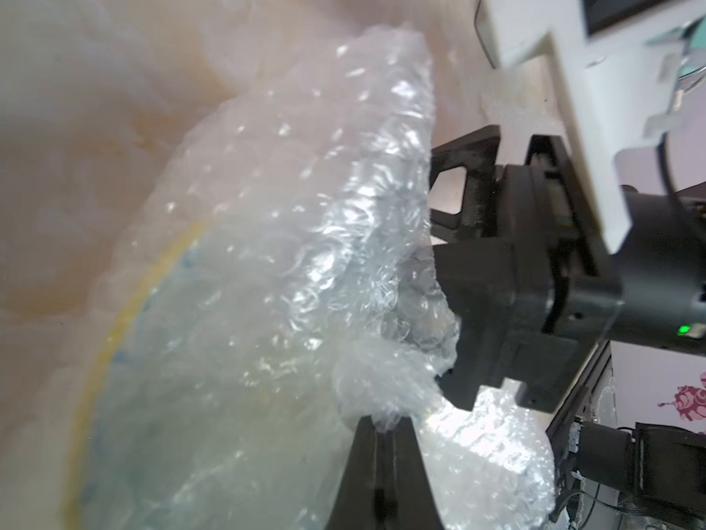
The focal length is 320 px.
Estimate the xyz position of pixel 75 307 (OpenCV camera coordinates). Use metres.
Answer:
(-0.084, 0.012, 0.105)

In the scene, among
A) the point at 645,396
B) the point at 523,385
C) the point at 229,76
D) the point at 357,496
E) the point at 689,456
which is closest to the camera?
the point at 357,496

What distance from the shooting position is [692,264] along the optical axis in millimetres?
100

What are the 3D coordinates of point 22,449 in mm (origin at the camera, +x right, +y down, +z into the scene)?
(-92, 48, 99)

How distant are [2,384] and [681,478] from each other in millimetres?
505

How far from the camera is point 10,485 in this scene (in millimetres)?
97

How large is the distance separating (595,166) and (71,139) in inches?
6.17

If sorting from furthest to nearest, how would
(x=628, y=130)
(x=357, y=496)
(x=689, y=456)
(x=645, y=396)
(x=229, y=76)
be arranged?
(x=645, y=396) → (x=689, y=456) → (x=229, y=76) → (x=628, y=130) → (x=357, y=496)

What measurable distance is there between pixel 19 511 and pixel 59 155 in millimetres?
95

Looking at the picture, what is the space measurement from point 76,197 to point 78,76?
0.04 metres

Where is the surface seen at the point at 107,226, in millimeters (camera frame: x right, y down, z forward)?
(-78, -12, 110)

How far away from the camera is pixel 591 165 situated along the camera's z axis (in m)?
0.09

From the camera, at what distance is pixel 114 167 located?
0.365 feet

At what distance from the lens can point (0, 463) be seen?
0.10 m

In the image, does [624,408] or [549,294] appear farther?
[624,408]

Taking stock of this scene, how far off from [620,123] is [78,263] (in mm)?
167

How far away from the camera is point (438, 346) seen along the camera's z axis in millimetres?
102

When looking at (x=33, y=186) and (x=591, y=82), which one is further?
(x=33, y=186)

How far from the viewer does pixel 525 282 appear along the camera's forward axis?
8.5 centimetres

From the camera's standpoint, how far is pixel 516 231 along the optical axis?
0.323 feet

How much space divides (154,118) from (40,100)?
0.092 feet

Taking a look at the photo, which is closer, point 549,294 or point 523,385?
point 549,294

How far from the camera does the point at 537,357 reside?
0.10 m
